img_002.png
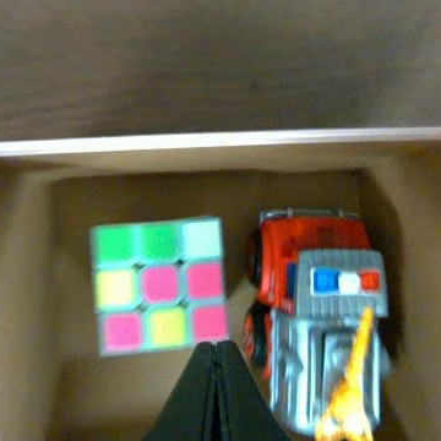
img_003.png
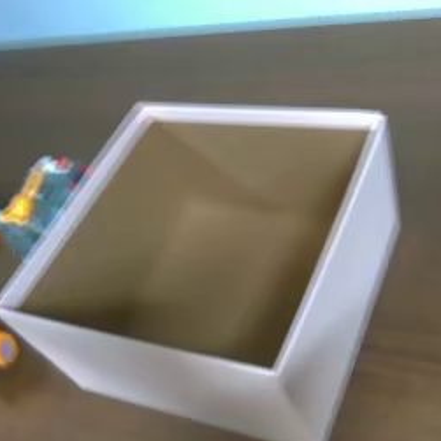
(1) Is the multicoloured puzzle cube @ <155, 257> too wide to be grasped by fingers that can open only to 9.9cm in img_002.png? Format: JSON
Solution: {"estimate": false}
